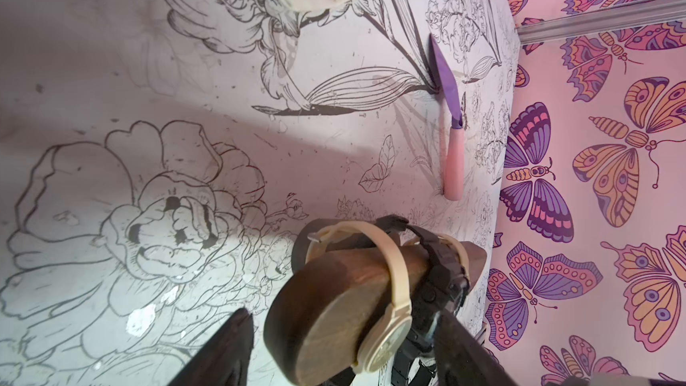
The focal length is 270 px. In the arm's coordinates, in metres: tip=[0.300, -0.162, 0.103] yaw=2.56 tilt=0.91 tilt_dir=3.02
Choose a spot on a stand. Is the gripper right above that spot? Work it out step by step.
Stand: at (315, 336)
Where the gripper would land: (336, 319)
Offset right in the picture ≈ -0.009 m
Offset up in the picture ≈ -0.002 m
Picture right, in the arm's axes = (cos(yaw), sin(yaw)) = (cos(2.56), sin(2.56)) = (-0.836, 0.549)
Picture up, in the arm's axes = (-sin(yaw), cos(yaw)) = (-0.549, -0.836)
Move = offset right · picture right + offset up · picture up = -0.009 · (-0.836, 0.549) + (-0.002) · (-0.549, -0.836) = (0.009, -0.003) m
New position = tip + move = (0.300, -0.162) + (0.009, -0.003) = (0.309, -0.165) m
Distance to move = √(0.009² + (-0.003)²) = 0.009 m
Lined up (within 0.02 m)? 0.009 < 0.02, so yes
